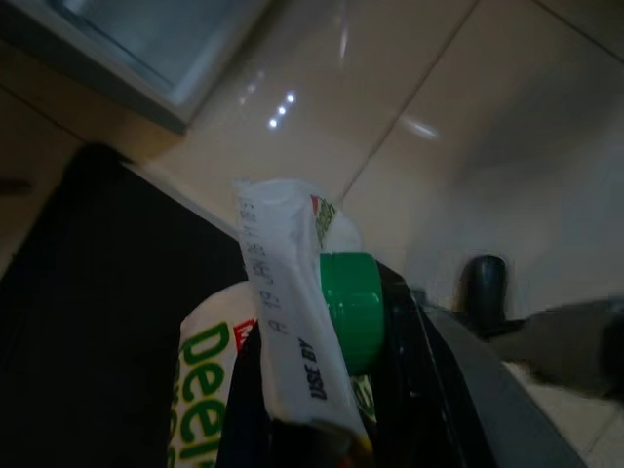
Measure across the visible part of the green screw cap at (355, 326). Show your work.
Real size ≈ 2.6 cm
Endpoints: (348, 251), (360, 374)
Size in the image = √((360 - 348)² + (374 - 251)²) = 124 px
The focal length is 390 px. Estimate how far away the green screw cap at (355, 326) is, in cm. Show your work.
Depth = focal length × real size / size in the image = 390 × 2.6 / 124 = 8.2 cm
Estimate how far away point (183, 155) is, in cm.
60.1
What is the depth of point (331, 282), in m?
0.078
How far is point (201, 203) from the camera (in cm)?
60.3
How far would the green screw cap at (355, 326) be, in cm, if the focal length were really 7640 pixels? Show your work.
Depth = focal length × real size / size in the image = 7640 × 2.6 / 124 = 160.2 cm
